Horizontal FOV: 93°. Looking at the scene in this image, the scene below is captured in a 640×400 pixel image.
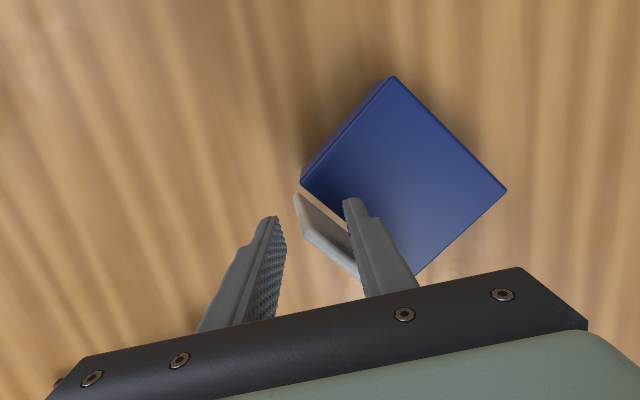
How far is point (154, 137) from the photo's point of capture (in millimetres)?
307

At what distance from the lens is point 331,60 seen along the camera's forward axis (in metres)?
0.288

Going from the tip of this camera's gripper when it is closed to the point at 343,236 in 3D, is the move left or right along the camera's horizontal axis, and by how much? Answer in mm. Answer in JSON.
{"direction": "right", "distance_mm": 20}

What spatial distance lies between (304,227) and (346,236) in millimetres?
80

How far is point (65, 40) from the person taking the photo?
27.8cm

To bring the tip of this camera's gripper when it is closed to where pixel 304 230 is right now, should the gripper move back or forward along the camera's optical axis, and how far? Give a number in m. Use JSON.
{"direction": "back", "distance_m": 0.029}

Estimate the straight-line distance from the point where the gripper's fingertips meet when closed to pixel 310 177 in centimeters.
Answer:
8.9

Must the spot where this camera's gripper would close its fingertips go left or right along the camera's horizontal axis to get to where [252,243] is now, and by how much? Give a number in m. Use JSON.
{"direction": "left", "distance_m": 0.029}

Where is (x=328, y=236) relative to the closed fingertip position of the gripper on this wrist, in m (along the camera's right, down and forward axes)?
(0.008, 0.004, -0.022)

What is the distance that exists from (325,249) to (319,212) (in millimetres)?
87

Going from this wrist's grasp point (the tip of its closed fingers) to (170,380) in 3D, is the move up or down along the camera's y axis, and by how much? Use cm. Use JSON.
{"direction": "down", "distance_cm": 2.2}

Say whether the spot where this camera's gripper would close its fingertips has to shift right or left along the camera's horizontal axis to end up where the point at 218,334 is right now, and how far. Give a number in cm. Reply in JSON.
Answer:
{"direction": "left", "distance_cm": 2.1}

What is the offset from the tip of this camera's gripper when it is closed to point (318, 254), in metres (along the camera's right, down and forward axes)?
(0.002, 0.047, 0.166)

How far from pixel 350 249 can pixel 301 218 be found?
1.38 inches

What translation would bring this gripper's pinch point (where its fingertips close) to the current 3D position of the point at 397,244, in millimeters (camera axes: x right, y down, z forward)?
(77, 27, 103)

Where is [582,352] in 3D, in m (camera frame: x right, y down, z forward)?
(0.041, 0.024, 0.048)

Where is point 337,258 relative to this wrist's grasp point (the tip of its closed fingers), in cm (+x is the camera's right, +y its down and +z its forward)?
(1.3, 1.5, -2.7)

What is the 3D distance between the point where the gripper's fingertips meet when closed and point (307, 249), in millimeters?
169

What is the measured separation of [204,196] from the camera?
32.7 cm

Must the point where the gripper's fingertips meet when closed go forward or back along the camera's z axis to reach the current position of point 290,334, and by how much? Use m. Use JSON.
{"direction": "back", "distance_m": 0.118}
